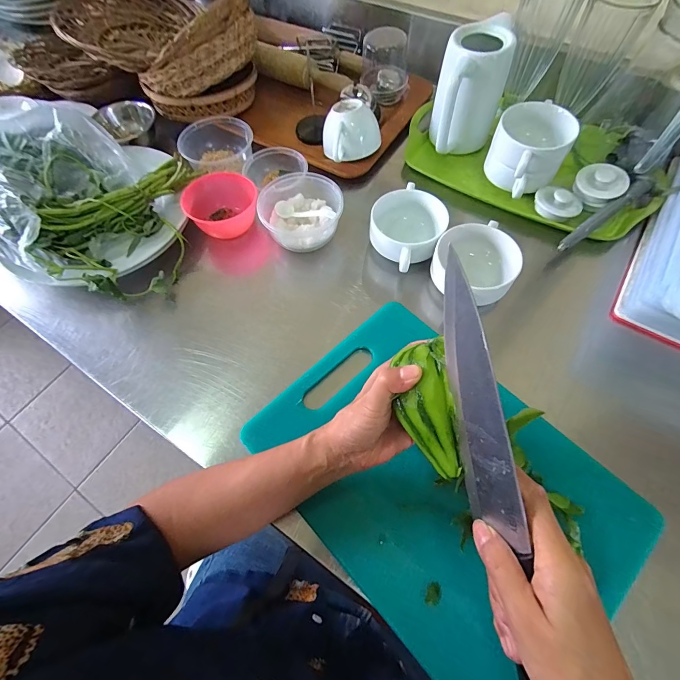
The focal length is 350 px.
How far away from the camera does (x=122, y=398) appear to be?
0.41 meters

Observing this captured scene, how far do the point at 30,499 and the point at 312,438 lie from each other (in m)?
1.40

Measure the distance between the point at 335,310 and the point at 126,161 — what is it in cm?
37.7

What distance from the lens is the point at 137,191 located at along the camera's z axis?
1.581 feet

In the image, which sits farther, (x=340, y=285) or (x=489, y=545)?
(x=340, y=285)

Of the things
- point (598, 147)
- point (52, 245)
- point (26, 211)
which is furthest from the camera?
point (598, 147)

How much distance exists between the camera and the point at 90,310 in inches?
18.83

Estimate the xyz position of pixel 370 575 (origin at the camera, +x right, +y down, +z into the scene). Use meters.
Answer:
(0.028, 0.216, 0.318)

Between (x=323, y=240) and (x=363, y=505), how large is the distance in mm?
335

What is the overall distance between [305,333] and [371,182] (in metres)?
0.28

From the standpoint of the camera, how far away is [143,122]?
0.61 meters

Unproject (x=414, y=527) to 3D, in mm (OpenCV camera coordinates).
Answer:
(71, 179, 331)

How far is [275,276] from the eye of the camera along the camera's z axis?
1.733 ft

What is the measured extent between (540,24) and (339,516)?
2.172 feet

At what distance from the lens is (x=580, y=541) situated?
1.040 feet

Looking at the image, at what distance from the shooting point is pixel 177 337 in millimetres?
446

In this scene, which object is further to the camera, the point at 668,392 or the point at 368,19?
the point at 368,19

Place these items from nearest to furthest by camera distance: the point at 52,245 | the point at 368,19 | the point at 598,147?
the point at 52,245, the point at 598,147, the point at 368,19

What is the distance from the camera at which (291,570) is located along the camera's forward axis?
1.576ft

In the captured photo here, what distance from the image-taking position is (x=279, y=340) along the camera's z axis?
515 millimetres

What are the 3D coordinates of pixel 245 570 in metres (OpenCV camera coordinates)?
(-0.128, 0.314, 0.473)

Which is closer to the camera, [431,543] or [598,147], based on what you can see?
[431,543]

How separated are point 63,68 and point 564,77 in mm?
826
